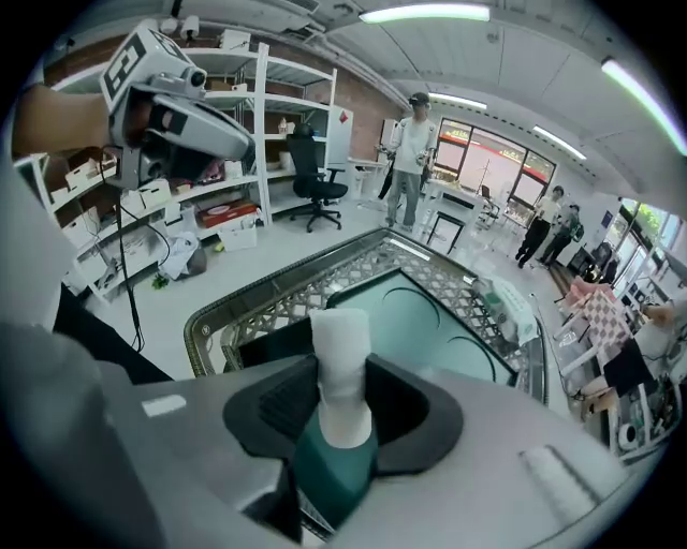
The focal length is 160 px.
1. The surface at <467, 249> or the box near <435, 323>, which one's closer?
box near <435, 323>
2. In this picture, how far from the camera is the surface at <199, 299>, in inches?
37.0
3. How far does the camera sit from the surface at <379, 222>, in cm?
230.0
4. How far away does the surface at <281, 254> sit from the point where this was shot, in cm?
144.0
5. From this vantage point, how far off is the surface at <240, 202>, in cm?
164.4
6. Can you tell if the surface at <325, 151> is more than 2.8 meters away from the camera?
No
